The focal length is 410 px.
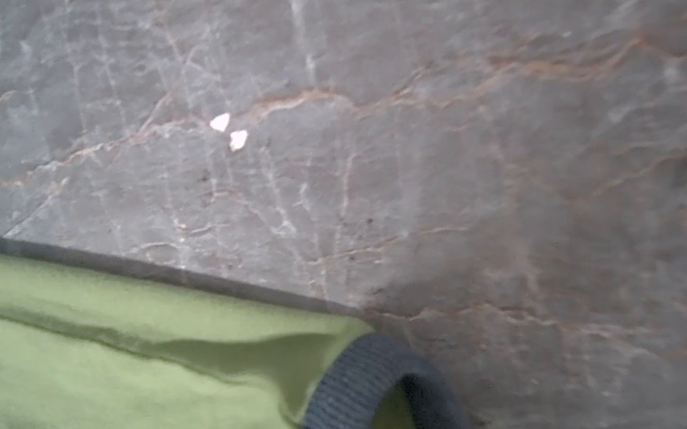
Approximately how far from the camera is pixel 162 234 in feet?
0.423

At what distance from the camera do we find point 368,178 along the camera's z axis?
110 mm

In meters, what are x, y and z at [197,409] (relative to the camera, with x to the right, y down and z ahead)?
(-0.045, 0.056, 0.120)

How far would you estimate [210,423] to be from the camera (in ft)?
0.389

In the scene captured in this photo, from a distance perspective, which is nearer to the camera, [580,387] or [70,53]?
[580,387]

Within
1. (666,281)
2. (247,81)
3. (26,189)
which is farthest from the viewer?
(26,189)

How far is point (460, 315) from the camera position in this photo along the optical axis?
0.336 feet

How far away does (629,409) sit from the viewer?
0.091 meters

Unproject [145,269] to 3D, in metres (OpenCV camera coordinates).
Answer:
(-0.063, 0.017, 0.131)

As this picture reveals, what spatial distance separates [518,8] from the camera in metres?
0.100

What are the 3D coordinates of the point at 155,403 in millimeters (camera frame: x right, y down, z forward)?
(-59, 56, 125)

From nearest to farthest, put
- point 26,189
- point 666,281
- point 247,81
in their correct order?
point 666,281 → point 247,81 → point 26,189

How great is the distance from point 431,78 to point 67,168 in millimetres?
118

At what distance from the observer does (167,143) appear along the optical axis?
12.9 centimetres

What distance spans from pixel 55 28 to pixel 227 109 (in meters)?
0.067

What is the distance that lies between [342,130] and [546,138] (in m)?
0.050

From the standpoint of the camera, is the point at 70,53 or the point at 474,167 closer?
the point at 474,167

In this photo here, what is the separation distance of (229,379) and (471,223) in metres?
0.080

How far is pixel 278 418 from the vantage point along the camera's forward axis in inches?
4.42

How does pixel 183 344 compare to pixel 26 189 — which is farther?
pixel 26 189

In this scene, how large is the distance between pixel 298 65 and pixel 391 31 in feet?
0.085

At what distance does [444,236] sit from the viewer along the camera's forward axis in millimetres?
104

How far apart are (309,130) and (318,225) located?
24 mm
